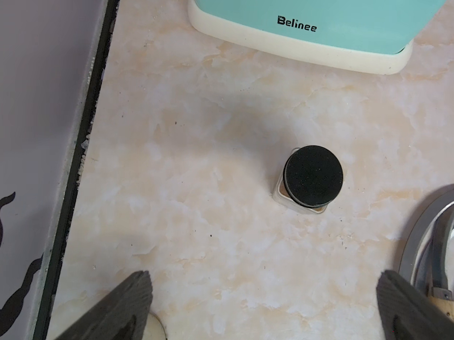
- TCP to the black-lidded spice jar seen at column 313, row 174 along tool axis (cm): 8.5
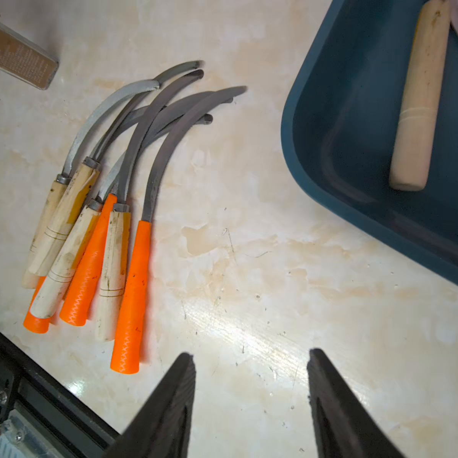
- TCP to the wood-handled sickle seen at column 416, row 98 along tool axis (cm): 13.5
